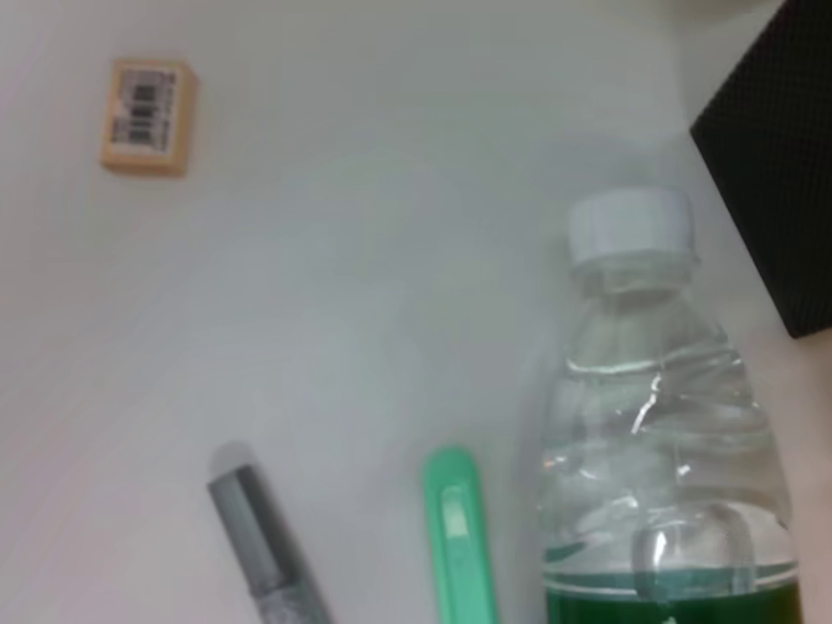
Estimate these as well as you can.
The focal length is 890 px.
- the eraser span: 3.4 cm
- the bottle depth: 20.5 cm
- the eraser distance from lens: 25.5 cm
